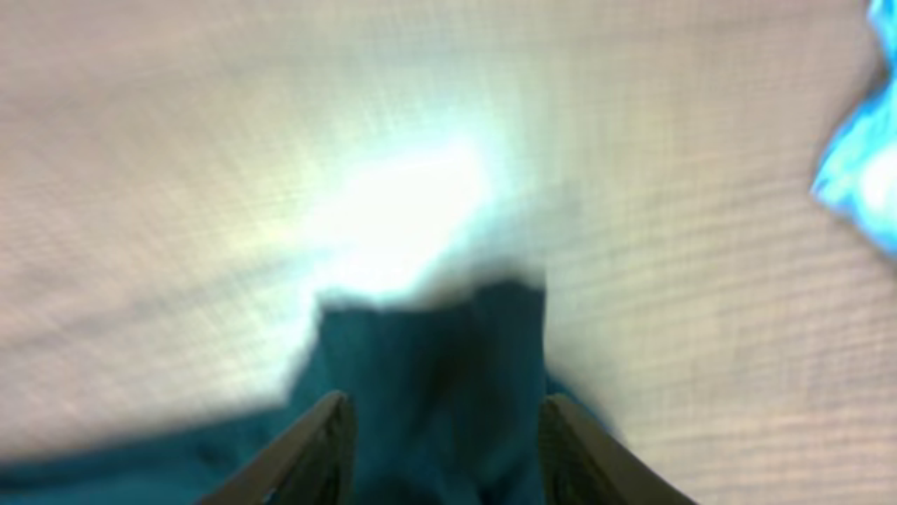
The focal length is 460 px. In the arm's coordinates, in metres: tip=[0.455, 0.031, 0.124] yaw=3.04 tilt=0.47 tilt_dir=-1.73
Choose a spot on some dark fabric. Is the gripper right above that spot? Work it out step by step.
Dark fabric: at (437, 371)
Spot straight below the gripper: (437, 332)
Error right in the image ≈ 0.000 m
Error up in the image ≈ -0.019 m
Image right, in the arm's axes = (cos(yaw), sin(yaw)) = (cos(3.04), sin(3.04)) = (-0.995, 0.101)
Image up, in the arm's axes = (-sin(yaw), cos(yaw)) = (-0.101, -0.995)
Move = error right * image right + error up * image up = 0.000 * (-0.995, 0.101) + (-0.019) * (-0.101, -0.995) = (0.002, 0.019) m
Goal = tip + move = (0.455, 0.031) + (0.002, 0.019) = (0.457, 0.050) m
Length of the move = sqrt(0.002^2 + 0.019^2) = 0.019 m
Lined up (within 0.02 m)? 0.019 < 0.02, so yes
